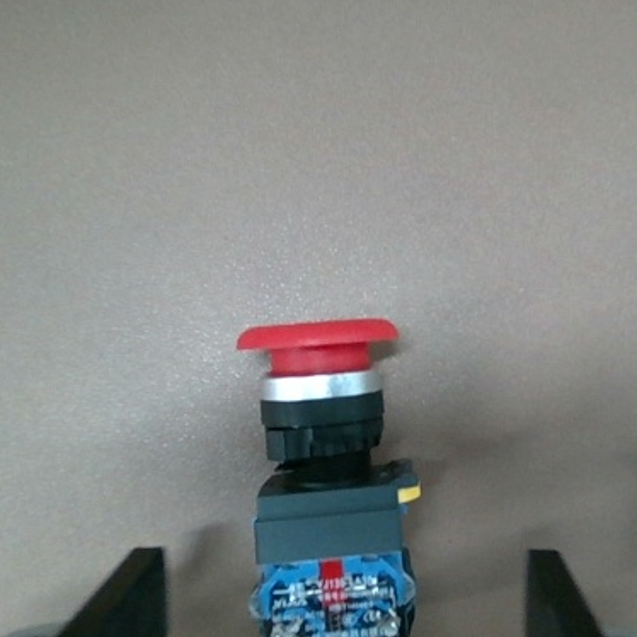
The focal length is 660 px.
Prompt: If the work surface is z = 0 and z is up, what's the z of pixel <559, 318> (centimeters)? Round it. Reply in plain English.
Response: It's 0 cm up.

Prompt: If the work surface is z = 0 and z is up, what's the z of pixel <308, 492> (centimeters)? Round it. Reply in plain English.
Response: It's 3 cm up.

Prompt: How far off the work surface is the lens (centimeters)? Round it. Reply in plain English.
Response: It's 18 cm up.

